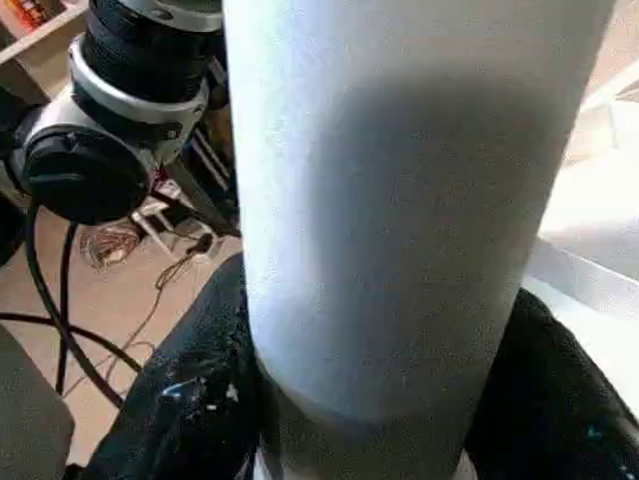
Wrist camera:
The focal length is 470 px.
Find the distance between the surface at [388, 374] and the leg at [406, 196].
=> approximately 2.7 cm
please estimate depth for the surface at [475, 188]
=> approximately 5.3 cm
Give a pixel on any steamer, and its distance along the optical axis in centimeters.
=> steamer not found
